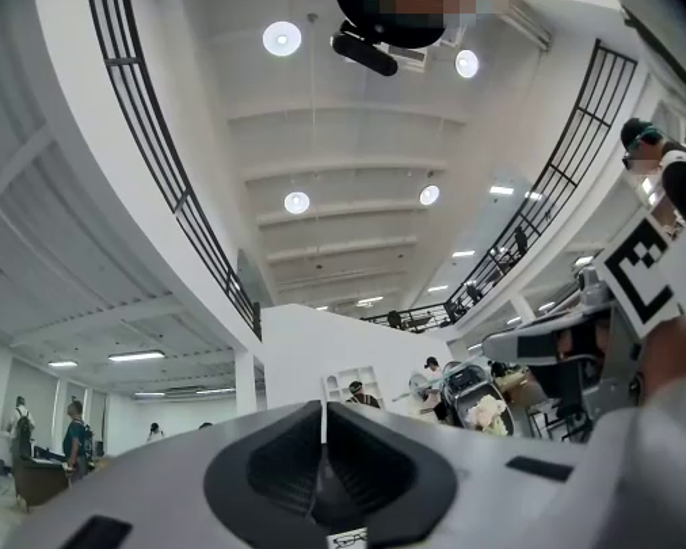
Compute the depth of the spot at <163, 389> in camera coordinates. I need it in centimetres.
428.1
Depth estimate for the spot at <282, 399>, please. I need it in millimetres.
3326
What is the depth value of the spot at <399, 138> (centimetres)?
502.0
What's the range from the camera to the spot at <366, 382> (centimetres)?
361.0
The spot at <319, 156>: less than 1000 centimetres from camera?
Yes.
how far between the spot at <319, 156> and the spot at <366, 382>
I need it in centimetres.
533.4
